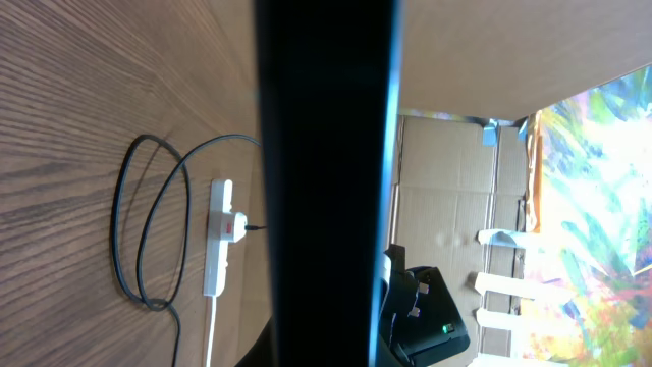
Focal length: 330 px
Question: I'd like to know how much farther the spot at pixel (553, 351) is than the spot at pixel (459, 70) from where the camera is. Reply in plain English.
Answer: The camera's distance to the spot at pixel (553, 351) is greater than its distance to the spot at pixel (459, 70) by 360 millimeters.

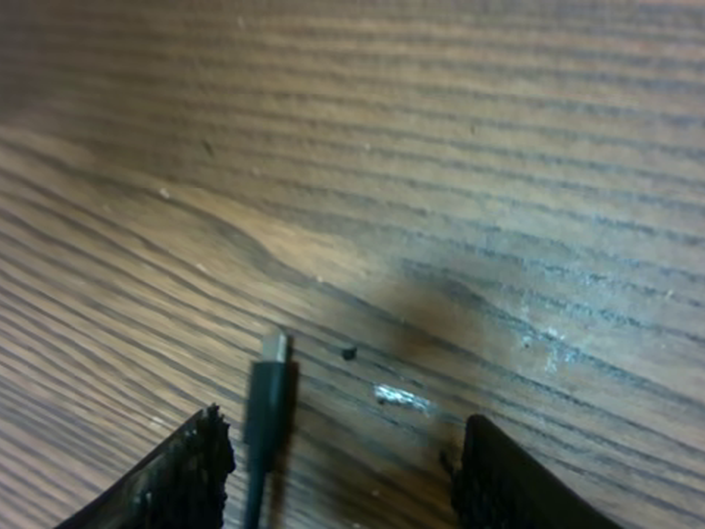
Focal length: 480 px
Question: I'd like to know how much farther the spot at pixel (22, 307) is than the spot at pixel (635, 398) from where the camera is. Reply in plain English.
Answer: The camera's distance to the spot at pixel (22, 307) is greater than its distance to the spot at pixel (635, 398) by 39 millimeters.

